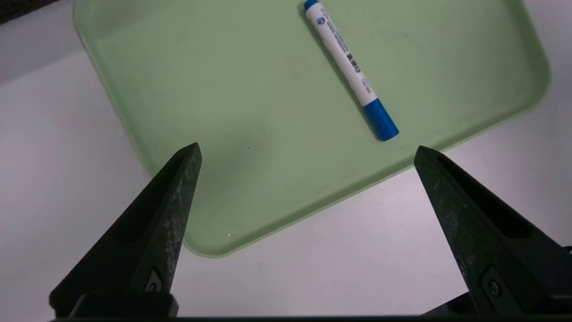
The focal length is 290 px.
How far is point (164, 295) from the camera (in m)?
0.06
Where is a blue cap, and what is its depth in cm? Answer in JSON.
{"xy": [386, 130], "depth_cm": 26.1}
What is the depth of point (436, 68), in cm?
27.5
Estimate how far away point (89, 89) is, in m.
0.26
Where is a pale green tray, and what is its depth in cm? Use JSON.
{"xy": [221, 78], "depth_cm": 26.7}
